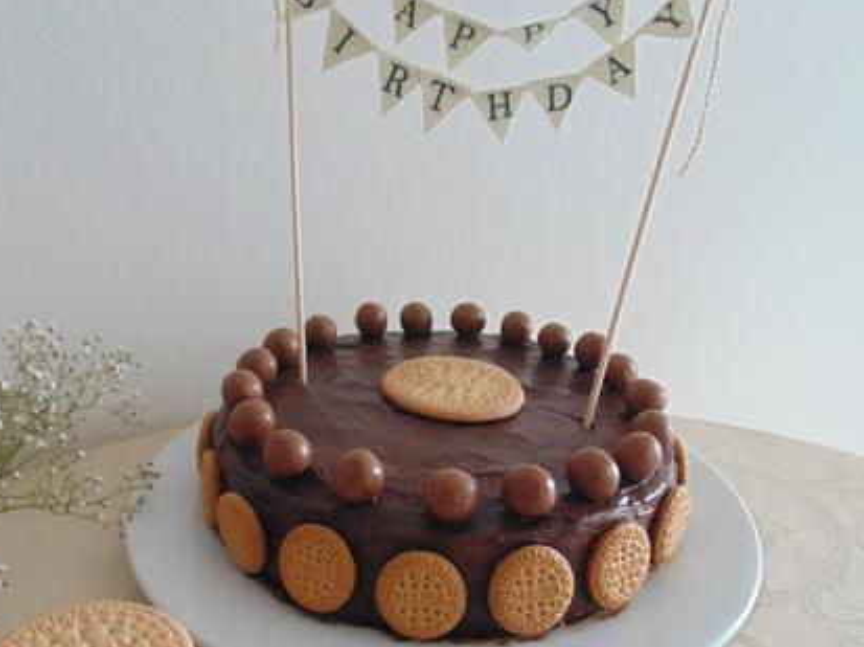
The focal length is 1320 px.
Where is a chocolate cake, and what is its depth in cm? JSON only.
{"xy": [444, 476], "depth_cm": 53.5}
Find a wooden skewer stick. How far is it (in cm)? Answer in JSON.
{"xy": [664, 153], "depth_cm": 56.0}
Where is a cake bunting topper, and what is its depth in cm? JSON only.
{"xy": [519, 34], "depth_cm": 56.8}
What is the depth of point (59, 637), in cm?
47.5
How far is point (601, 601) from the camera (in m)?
0.559
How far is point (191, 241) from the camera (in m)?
0.742
